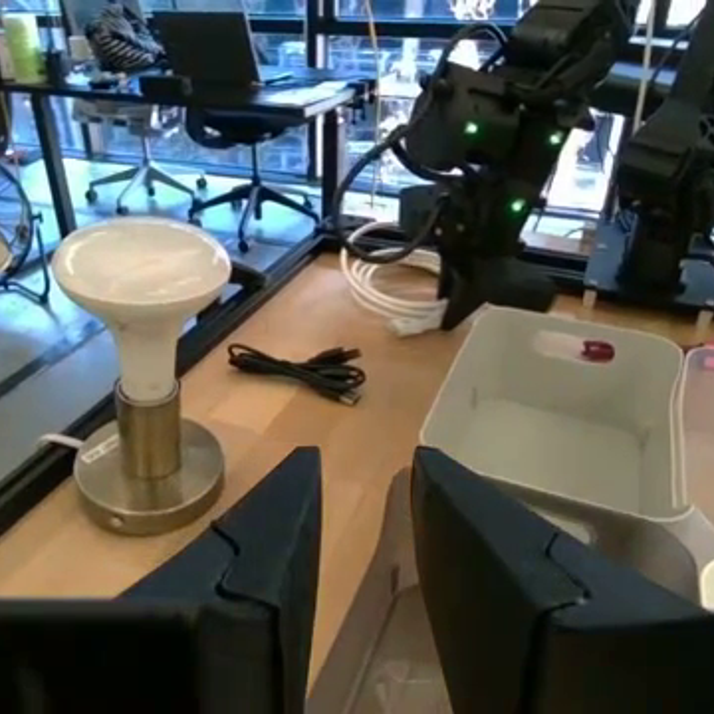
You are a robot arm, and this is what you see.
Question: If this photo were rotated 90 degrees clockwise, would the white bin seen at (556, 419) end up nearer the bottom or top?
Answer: Bottom.

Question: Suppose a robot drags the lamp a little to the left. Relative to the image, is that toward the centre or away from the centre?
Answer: Away from the centre.

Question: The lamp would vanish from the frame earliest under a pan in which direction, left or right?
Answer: Right.

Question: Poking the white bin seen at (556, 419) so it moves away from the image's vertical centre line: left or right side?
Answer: Left.

